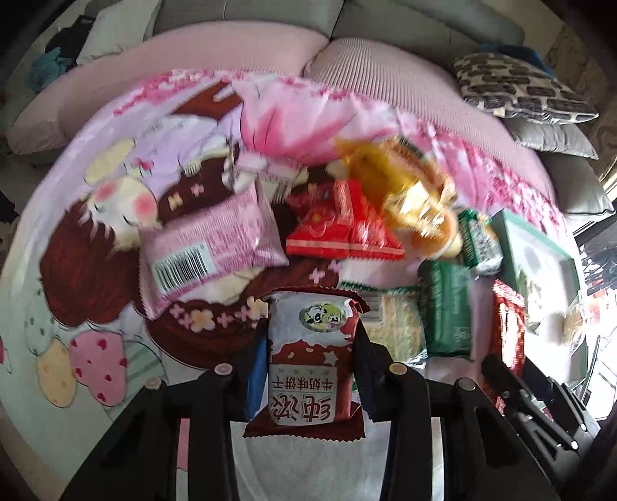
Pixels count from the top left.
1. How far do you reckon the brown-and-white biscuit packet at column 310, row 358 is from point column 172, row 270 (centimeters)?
9.6
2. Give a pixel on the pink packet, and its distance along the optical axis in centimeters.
column 208, row 251, 13.3 centimeters
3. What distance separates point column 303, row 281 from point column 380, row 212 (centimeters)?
7.3
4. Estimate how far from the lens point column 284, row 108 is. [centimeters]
23.7
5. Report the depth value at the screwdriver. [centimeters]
not found
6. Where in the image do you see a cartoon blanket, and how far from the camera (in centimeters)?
column 115, row 239, 15.0 centimeters
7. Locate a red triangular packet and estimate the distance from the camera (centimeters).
column 339, row 227, 13.8 centimeters
